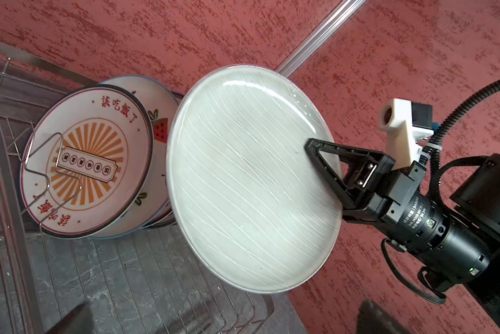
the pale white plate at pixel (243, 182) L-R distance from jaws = Right: 2.1 cm.
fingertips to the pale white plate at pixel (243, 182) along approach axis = 16.7 cm.
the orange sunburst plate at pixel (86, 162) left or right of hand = Left.
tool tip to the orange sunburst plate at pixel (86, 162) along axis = 23.6 cm.
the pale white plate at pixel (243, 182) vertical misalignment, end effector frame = Down: 4.6 cm.
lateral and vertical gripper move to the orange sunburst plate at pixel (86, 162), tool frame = Left: 16.7 cm / down: 5.9 cm.
